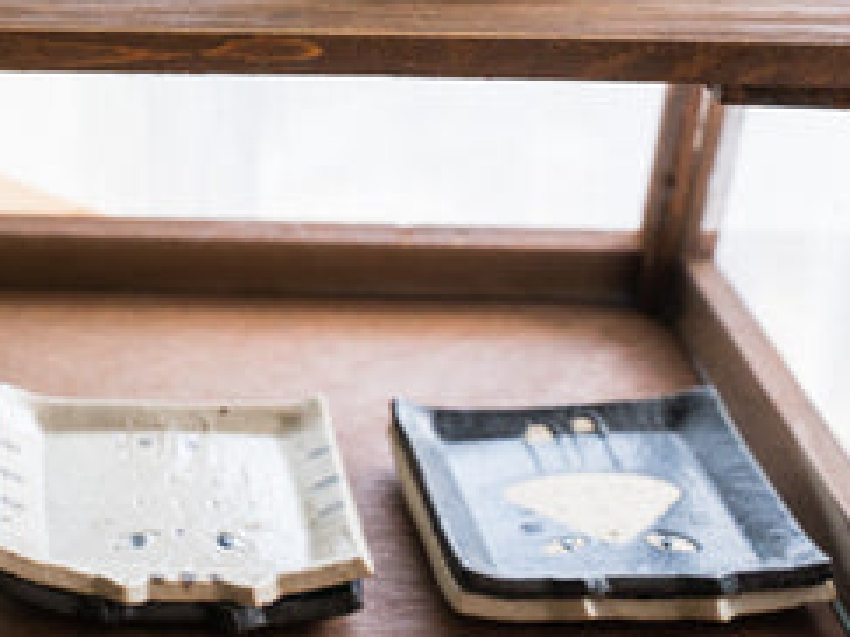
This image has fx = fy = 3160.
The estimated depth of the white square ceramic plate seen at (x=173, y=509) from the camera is 67.2 cm.
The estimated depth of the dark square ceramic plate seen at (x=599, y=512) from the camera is 67.3 cm.
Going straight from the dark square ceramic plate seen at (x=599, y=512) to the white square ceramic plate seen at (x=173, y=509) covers 9.1 cm.
